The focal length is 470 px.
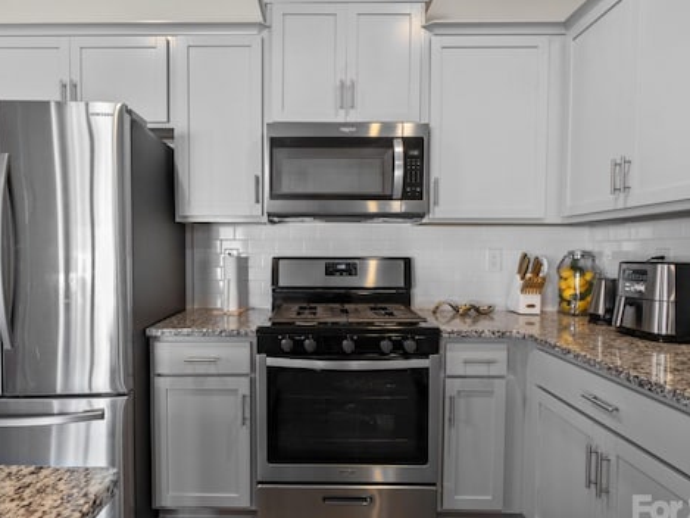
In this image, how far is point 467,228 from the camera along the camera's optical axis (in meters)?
2.75

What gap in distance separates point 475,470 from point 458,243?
121 cm

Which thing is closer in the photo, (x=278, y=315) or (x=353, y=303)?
(x=278, y=315)

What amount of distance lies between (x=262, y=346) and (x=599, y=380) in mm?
1258

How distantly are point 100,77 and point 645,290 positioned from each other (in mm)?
2643

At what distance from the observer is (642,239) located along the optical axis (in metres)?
2.31

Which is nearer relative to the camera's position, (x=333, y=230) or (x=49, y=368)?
(x=49, y=368)

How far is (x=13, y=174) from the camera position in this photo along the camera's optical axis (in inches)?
69.8

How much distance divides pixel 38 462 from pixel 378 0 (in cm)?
258

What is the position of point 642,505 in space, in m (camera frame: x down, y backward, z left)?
(0.69, -1.35, -0.82)

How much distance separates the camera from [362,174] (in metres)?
2.33

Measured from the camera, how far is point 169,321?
2192 mm

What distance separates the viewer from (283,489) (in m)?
2.02

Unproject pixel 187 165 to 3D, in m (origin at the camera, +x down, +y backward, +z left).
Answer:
(-0.48, -2.35, 0.81)

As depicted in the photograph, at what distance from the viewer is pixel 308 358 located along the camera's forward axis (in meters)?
2.00

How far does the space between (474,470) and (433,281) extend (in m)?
1.02

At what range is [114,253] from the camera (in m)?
1.83

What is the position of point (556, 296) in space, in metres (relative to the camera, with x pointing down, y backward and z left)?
(0.22, -2.77, -1.21)

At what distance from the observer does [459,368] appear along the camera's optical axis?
2.13 meters

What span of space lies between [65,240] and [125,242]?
23 cm

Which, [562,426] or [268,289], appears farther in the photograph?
[268,289]
